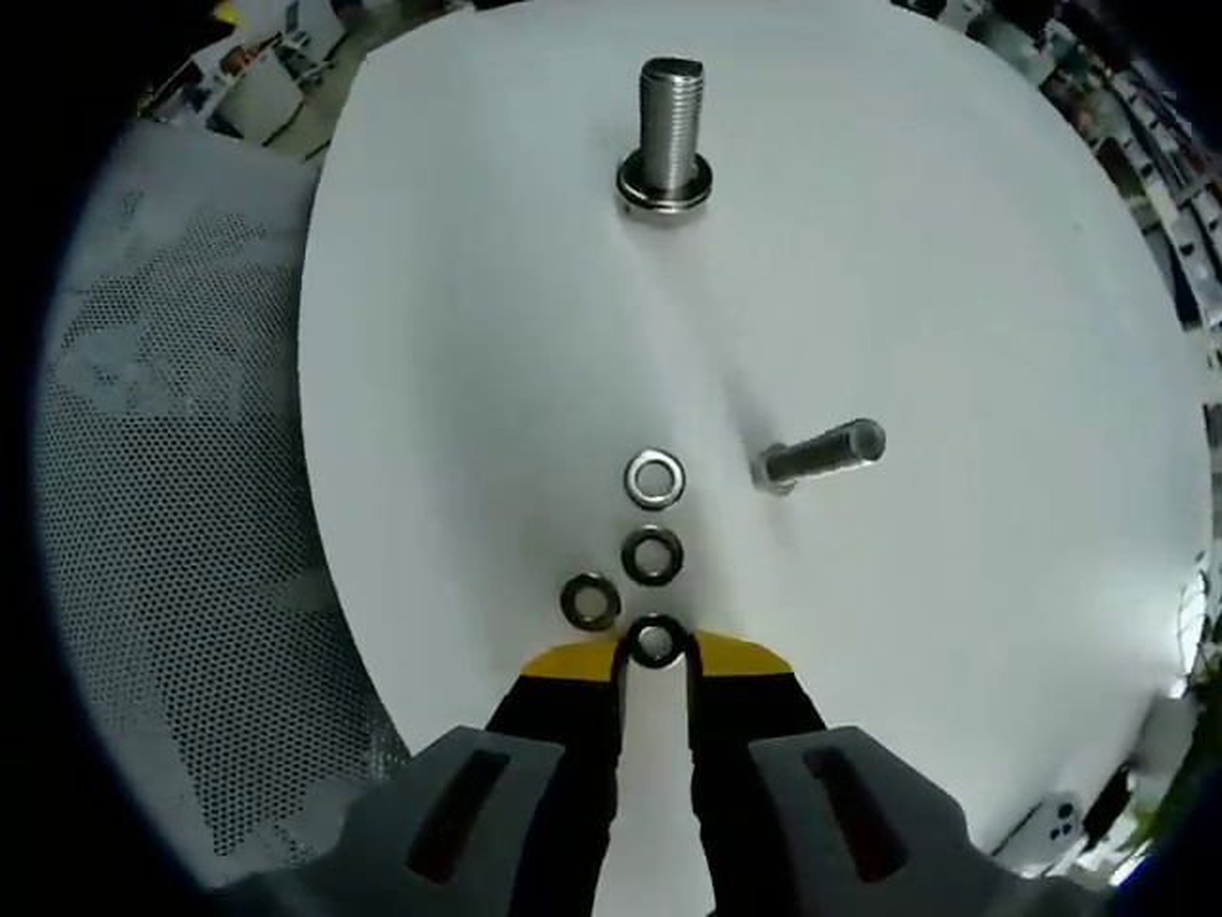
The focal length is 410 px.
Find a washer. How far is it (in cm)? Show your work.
Location: (652, 457)
Opposite edges: (633, 458), (677, 501)
Span in the image = √((677 − 633)² + (501 − 458)²) = 62 px
Actual span ≈ 1.9 cm
Distance from the camera = focal length × actual span / span in the image = 410 × 1.9 / 62 = 12.6 cm
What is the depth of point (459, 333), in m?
0.14
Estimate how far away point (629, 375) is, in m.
0.13
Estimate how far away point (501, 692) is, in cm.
11.9
